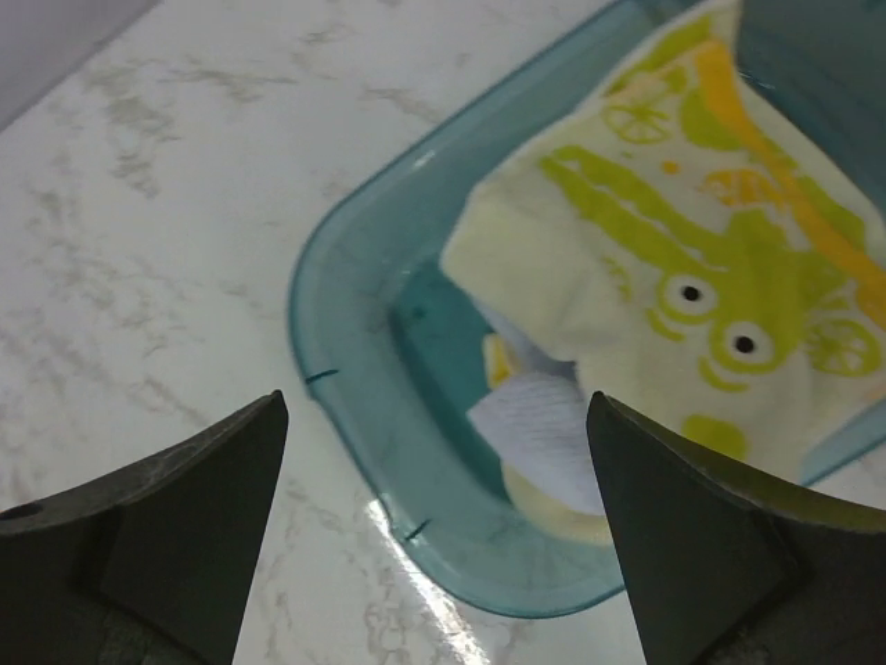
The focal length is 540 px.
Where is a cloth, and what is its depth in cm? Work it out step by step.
Position in the image: (672, 241)
Opposite edges: (573, 115), (839, 425)
Apparent size = sqrt((839 - 573)^2 + (425 - 115)^2) = 408 px
Real size ≈ 21.6 cm
Depth = focal length * real size / apparent size = 540 * 21.6 / 408 = 28.6 cm
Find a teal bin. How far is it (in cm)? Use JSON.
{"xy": [385, 333], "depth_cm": 38.0}
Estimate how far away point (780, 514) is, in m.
0.07
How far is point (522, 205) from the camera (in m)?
0.30
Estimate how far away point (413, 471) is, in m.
0.32
